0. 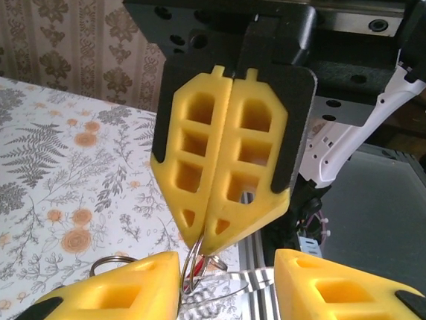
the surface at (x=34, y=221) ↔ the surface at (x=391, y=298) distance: 48.4 centimeters
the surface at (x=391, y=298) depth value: 6.0 centimeters
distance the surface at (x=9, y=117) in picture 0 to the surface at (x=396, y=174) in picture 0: 94.3 centimeters
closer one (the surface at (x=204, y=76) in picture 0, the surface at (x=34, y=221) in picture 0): the surface at (x=204, y=76) in picture 0
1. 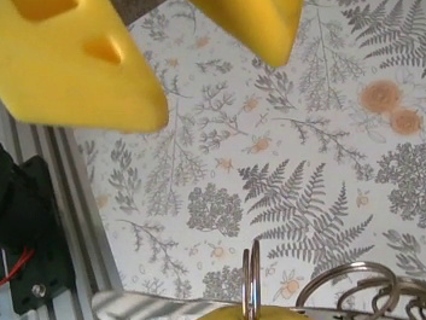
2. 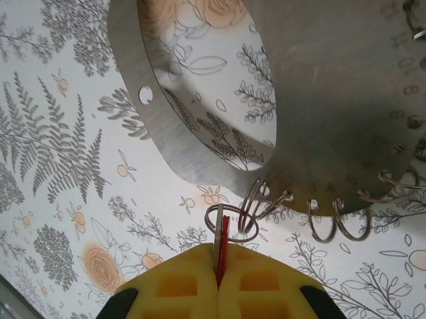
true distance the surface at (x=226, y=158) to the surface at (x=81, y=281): 18.0 centimeters
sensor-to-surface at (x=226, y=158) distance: 13.2 centimeters
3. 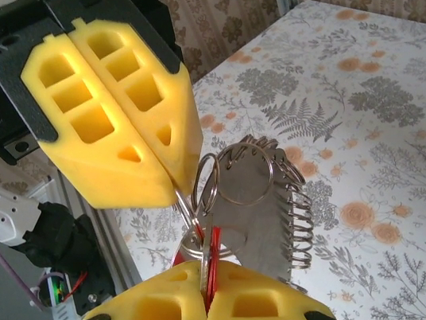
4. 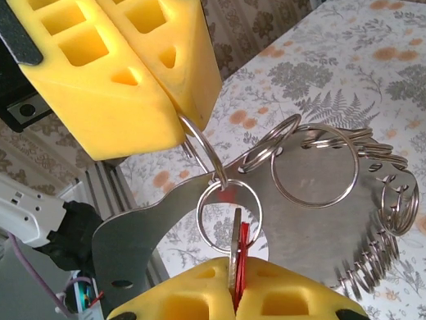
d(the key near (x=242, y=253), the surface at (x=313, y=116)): 52.5 centimeters
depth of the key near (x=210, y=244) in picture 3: 8.2 centimeters
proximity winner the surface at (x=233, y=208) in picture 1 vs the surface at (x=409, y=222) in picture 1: the surface at (x=409, y=222) in picture 1
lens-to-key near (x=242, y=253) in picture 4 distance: 8.1 centimeters
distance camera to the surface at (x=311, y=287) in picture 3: 39.9 centimeters
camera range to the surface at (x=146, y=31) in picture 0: 12.2 centimeters
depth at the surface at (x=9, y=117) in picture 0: 55.7 centimeters
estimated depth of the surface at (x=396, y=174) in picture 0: 79.9 centimeters
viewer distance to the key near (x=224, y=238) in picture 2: 8.2 centimeters
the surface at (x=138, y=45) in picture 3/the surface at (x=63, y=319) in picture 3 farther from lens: the surface at (x=63, y=319) in picture 3
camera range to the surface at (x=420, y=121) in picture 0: 121.7 centimeters
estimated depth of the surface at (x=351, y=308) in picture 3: 36.9 centimeters
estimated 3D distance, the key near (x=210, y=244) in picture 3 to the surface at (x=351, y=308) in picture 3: 36.3 centimeters
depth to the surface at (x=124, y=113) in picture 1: 9.1 centimeters
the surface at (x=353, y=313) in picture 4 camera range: 6.1 centimeters
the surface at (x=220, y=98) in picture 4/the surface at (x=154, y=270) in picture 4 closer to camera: the surface at (x=154, y=270) in picture 4
